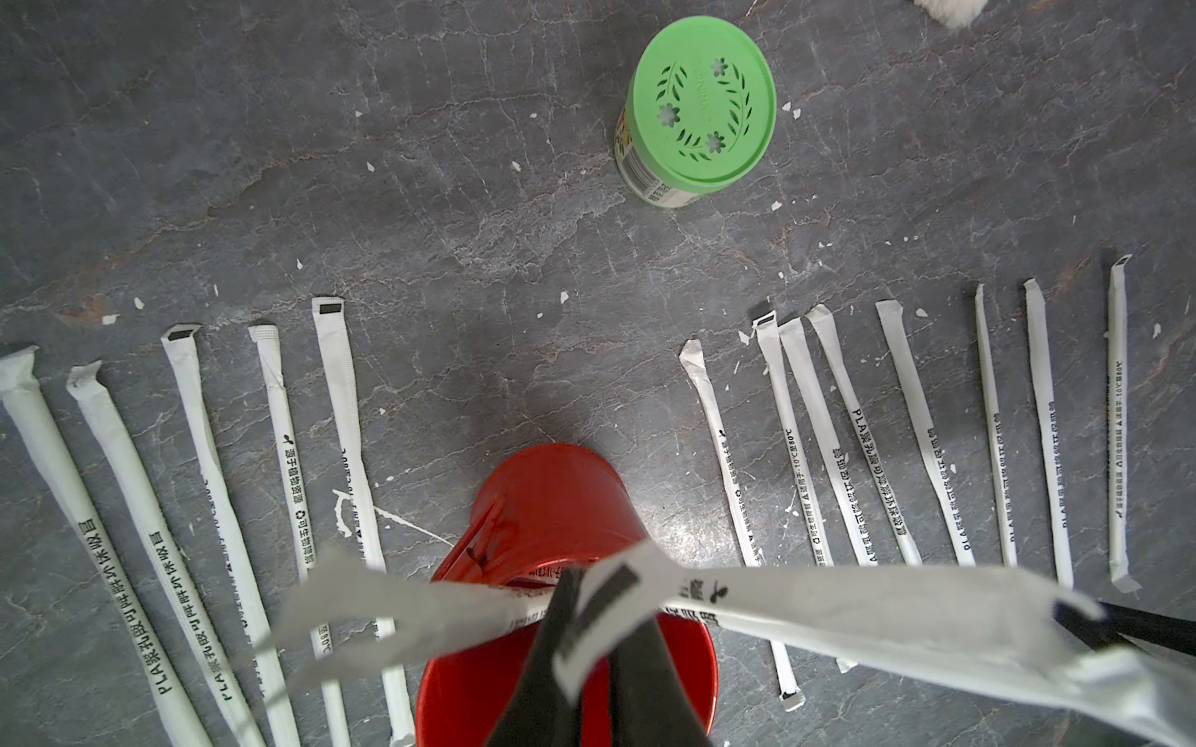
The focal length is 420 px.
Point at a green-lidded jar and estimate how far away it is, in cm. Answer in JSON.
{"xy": [699, 112], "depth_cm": 18.7}
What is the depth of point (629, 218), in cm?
23.5
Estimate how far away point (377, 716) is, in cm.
23.2
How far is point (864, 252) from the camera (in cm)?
26.2
